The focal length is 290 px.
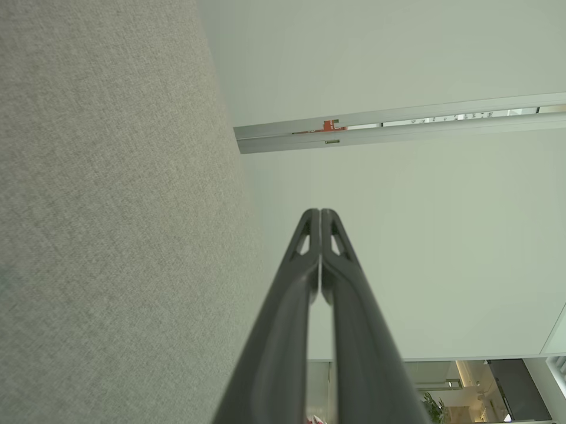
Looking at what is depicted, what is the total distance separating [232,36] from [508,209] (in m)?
0.818

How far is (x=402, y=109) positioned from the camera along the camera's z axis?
0.623 metres

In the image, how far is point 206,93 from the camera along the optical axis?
1.043 ft

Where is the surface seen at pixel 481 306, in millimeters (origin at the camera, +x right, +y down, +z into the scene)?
(685, 329, 924)

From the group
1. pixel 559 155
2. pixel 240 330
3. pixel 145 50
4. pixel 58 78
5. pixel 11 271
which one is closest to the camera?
pixel 11 271

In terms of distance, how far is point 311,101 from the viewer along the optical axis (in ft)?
2.137

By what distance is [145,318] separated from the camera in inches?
8.26

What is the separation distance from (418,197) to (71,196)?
0.750 meters

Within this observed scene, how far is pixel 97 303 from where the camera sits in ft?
0.576

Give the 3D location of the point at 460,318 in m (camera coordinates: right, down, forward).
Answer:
(0.636, 0.384, 0.971)

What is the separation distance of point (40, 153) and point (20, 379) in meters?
0.106

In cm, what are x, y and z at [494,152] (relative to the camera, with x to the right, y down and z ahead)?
(51.9, -14.5, 64.2)

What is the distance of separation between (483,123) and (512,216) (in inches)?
11.70

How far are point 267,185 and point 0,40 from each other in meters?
0.669

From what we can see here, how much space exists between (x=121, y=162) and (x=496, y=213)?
0.873 m

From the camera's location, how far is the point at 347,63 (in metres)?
0.592

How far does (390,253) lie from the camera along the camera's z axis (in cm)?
85.6

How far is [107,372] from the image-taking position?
180 millimetres

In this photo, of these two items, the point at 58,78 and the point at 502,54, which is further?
the point at 502,54

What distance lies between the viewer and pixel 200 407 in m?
0.266

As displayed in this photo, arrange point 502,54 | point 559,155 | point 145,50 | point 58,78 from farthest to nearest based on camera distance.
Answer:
1. point 559,155
2. point 502,54
3. point 145,50
4. point 58,78

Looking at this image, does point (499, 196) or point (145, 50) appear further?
point (499, 196)

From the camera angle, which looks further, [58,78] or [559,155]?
[559,155]
